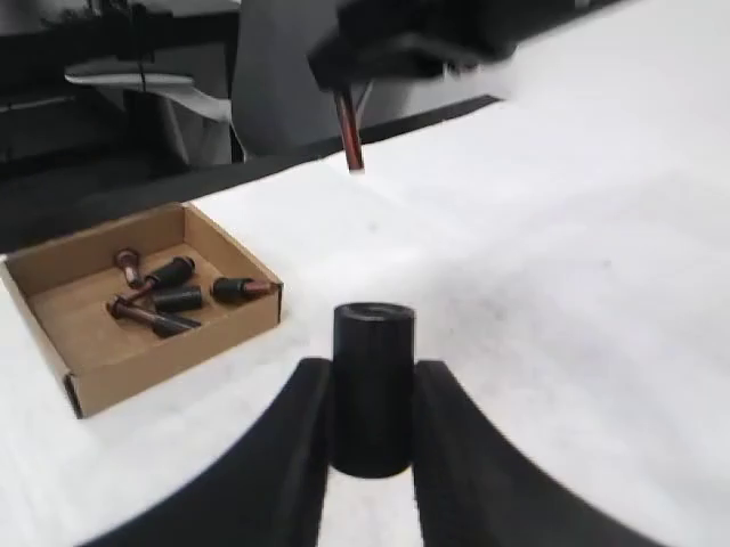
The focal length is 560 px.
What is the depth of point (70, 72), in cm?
110.7
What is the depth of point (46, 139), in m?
2.05
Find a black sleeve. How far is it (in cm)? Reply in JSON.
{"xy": [373, 332], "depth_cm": 10.7}
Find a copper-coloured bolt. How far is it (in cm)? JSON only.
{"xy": [348, 133], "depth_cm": 29.2}
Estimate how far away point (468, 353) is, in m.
0.42
